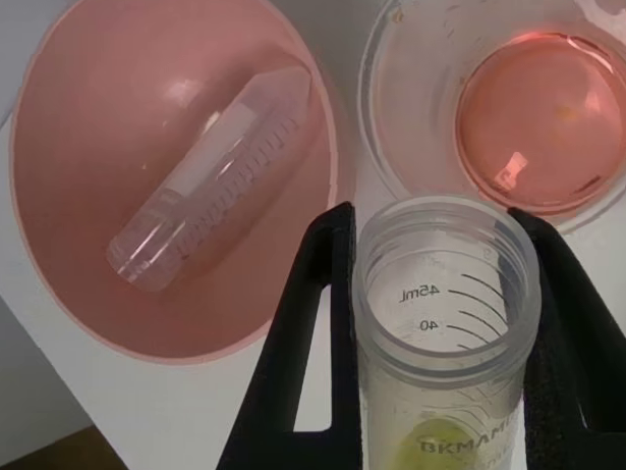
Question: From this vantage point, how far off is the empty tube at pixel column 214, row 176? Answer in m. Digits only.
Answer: 0.289

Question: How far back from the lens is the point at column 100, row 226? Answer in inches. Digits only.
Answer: 12.1

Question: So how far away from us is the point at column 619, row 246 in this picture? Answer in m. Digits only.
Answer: 0.253

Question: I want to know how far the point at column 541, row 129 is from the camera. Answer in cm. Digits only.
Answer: 26.2

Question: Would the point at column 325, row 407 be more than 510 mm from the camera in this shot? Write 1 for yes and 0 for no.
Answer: 0

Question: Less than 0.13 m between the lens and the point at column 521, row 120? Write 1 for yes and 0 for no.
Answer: 0

